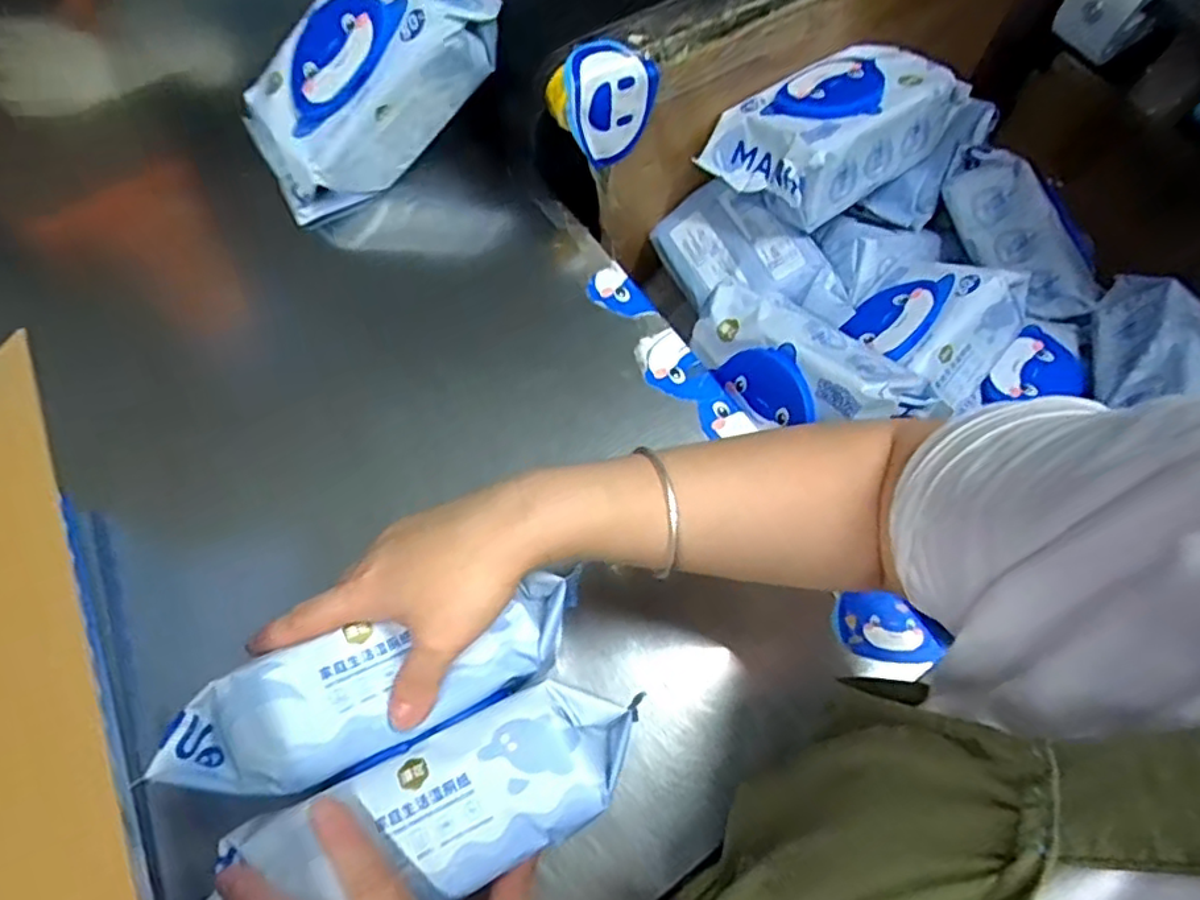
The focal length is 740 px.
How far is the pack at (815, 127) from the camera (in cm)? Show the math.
Endpoints: (737, 192), (936, 62)
Physical span ≈ 20.1 cm
Span in the image = √((936 − 737)² + (192 − 62)²) = 238 px
Depth = focal length × physical span ÷ span in the image = 740 × 20.1 ÷ 238 = 62.5 cm
